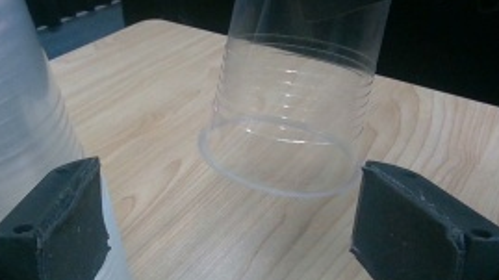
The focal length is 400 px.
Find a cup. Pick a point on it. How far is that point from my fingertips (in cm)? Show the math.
Where the fingertips would meet: at (227, 201), depth ≈ 11.4 cm
Cup: at (279, 140), depth ≈ 14.3 cm
Ahead = object depth − fingertip depth = 14.3 − 11.4 = 2.9 cm
Right of the fingertips ≈ 2.1 cm
Down from the fingertips ≈ -2.0 cm
Straight-line distance = √(ahead² + right² + down²) = √(2.9² + 2.1² + (-2.0)²) = 4.1 cm
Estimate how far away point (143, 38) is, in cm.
51.4
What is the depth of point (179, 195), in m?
0.285
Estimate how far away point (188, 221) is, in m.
0.264
